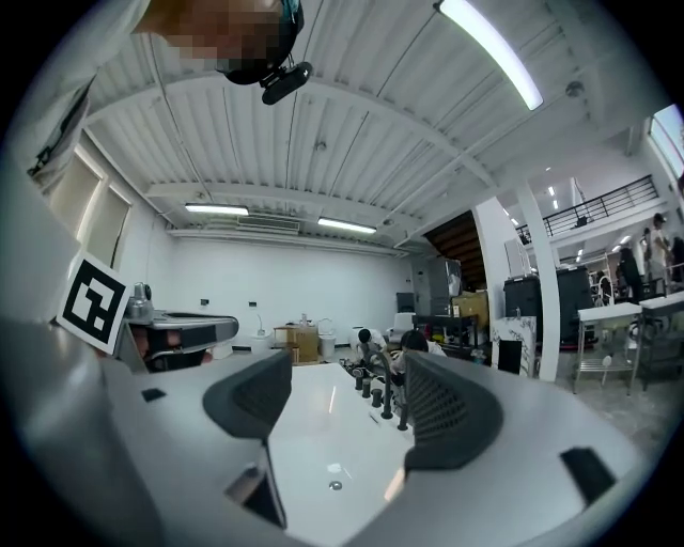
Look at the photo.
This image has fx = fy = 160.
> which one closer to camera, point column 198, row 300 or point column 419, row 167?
Point column 419, row 167
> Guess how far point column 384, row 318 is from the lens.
14.8 feet
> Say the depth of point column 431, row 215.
10.0 feet
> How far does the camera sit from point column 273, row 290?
12.0 feet
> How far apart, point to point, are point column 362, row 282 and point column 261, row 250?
9.2 feet
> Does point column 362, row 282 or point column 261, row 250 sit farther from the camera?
Point column 362, row 282
